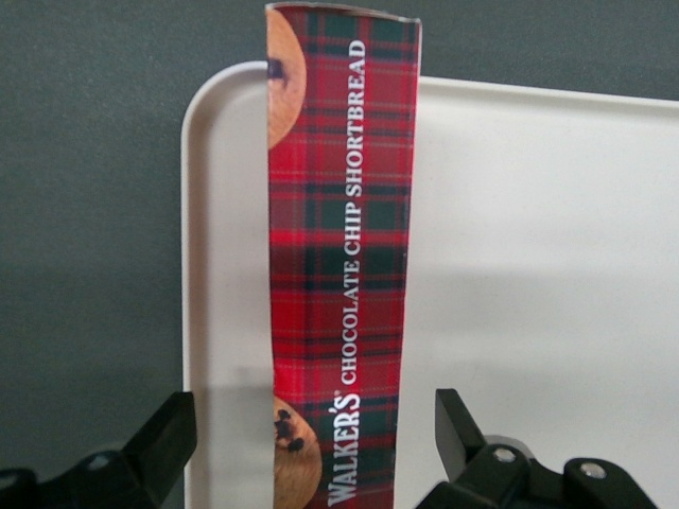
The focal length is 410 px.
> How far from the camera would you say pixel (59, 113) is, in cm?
17 centimeters
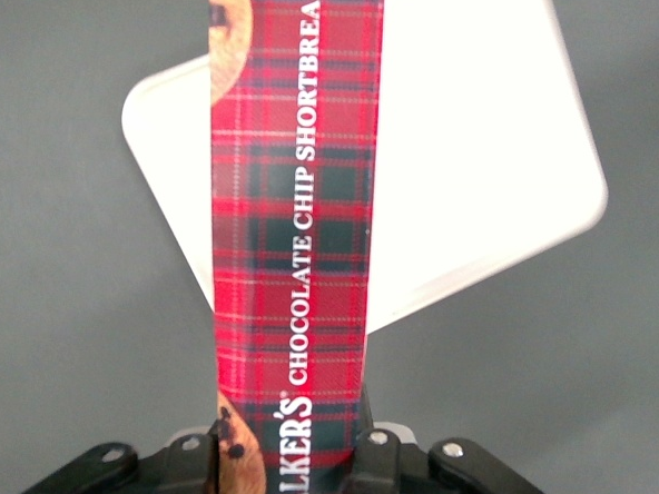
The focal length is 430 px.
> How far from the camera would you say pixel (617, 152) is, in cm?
43 centimeters
